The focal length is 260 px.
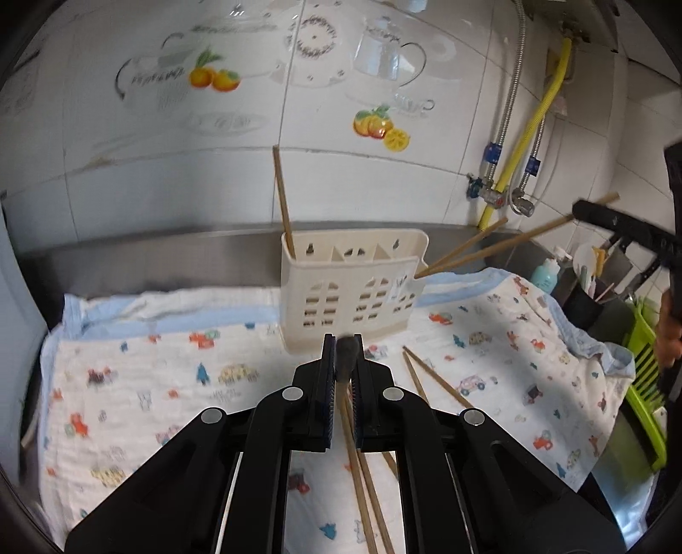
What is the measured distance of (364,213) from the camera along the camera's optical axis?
0.423m

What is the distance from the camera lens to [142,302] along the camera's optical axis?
11.70 inches

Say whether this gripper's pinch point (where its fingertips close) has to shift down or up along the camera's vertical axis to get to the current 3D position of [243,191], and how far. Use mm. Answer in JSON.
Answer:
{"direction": "up", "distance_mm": 149}

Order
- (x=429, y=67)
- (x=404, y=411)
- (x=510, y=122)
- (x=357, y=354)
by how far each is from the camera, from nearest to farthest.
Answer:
(x=404, y=411) < (x=357, y=354) < (x=429, y=67) < (x=510, y=122)

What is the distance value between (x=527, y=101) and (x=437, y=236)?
1.299ft

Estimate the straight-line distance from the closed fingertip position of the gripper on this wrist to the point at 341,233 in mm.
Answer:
203

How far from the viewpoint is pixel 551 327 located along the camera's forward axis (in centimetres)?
45.9

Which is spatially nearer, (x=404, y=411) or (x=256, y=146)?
(x=404, y=411)

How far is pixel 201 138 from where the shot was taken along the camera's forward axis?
0.857ft

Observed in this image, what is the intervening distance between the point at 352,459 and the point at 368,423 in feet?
0.690

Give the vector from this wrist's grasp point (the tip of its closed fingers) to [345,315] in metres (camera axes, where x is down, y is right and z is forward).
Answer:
(0.013, 0.002, 0.181)

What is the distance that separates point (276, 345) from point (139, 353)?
0.642ft

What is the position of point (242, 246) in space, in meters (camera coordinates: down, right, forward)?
(-0.041, -0.141, 0.344)

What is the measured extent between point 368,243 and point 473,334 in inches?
9.90

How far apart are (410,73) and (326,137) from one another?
16.8 cm

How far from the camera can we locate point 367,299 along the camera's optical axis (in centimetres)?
30.7

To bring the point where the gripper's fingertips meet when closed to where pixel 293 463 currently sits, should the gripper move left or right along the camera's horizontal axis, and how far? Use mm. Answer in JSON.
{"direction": "left", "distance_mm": 51}

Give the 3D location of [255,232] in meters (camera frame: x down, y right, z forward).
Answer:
(-0.059, -0.121, 0.342)

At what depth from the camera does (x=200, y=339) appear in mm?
308

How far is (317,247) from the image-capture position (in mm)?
311

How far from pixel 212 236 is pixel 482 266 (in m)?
0.608

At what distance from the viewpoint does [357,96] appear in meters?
0.301

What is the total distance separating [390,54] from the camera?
26.9 centimetres

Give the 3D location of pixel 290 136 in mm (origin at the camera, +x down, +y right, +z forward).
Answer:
(-183, -70, 306)

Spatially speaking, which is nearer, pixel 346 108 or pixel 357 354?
pixel 357 354

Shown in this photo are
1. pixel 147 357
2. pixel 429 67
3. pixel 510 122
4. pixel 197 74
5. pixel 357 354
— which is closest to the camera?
pixel 357 354

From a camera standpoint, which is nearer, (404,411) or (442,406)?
(404,411)
